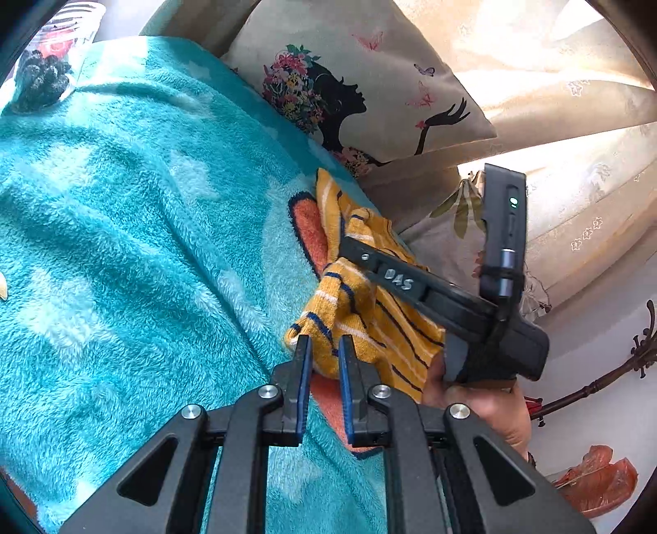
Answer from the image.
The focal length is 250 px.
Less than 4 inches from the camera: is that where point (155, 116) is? No
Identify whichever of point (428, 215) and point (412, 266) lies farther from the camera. Point (428, 215)
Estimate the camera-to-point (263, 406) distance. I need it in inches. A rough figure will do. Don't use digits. Three inches
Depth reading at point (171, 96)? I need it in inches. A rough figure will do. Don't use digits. Seven inches
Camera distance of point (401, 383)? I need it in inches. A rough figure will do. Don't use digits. Nine inches
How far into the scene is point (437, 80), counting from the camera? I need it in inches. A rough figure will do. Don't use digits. Nine inches
